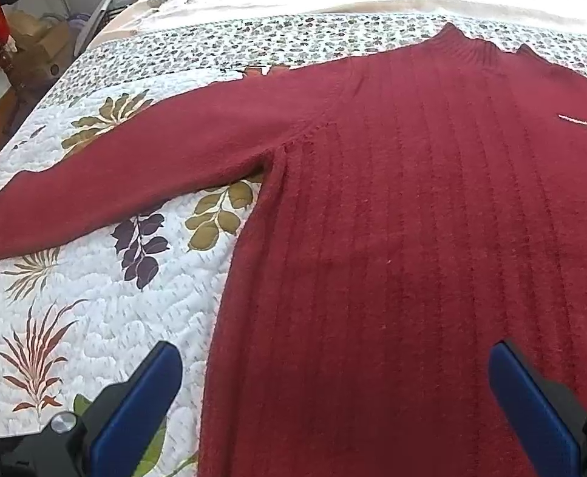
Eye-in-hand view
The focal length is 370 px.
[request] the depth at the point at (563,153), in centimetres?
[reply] Approximately 25.8 cm.
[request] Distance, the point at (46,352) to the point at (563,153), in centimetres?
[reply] approx 46.7 cm
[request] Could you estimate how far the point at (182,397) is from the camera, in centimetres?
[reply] Depth: 21.1 cm.
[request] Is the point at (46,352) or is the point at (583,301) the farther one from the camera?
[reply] The point at (46,352) lies farther out.
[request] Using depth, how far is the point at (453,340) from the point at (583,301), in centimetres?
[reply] Straight line: 10.1 cm.
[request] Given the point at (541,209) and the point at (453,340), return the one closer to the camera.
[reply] The point at (453,340) is the nearer one.
